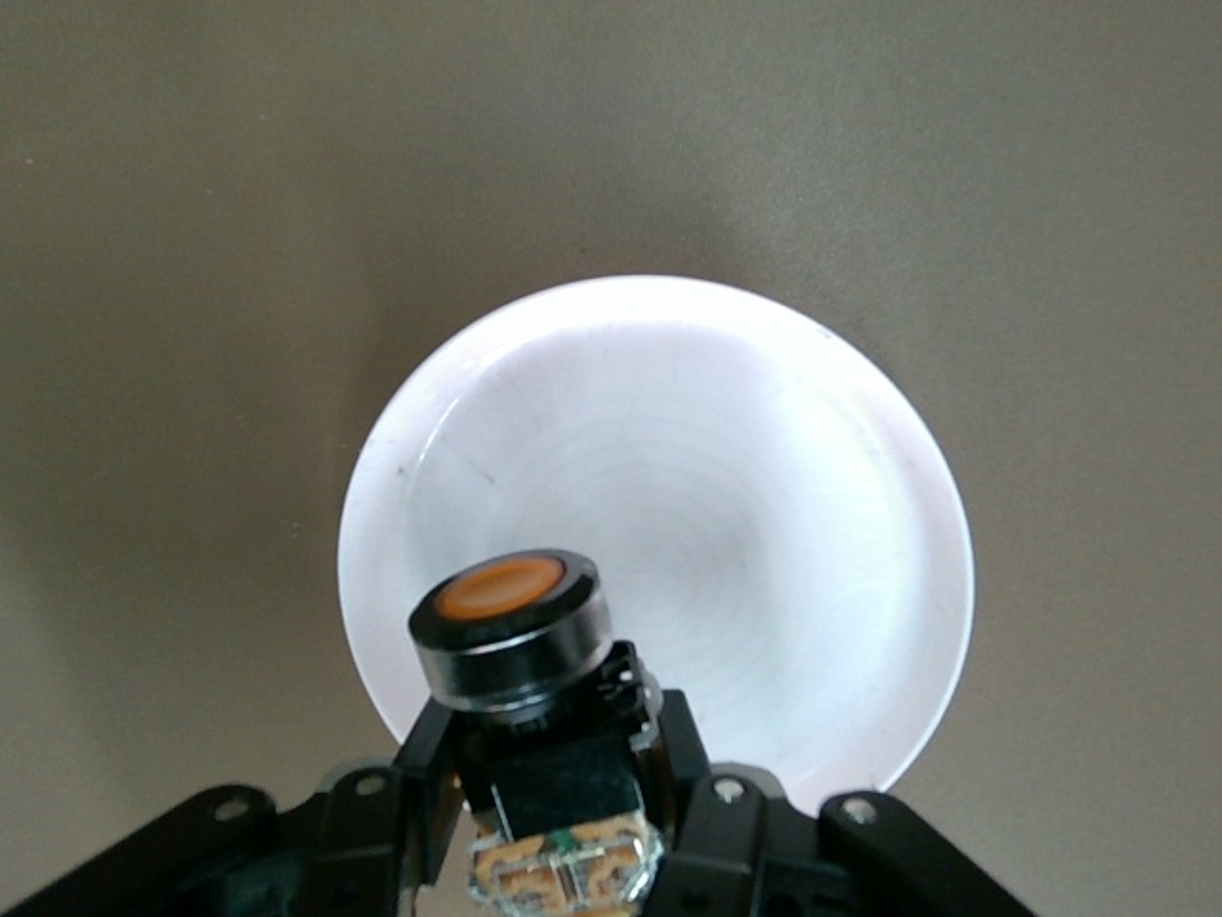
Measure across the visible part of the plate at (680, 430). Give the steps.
Physical size ≈ 18.0 cm
Edges: (353, 474), (972, 584)
Size in pixels = √((972 - 353)² + (584 - 474)²) = 629 px
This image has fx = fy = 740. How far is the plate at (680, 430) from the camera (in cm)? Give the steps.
Depth = focal length · physical size / size in pixels = 740 · 18.0 / 629 = 21.2 cm
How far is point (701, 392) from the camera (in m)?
0.215
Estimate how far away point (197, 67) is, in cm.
21.5
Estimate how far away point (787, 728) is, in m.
0.235
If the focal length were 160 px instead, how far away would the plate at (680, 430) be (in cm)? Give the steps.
Depth = focal length · physical size / size in pixels = 160 · 18.0 / 629 = 4.6 cm
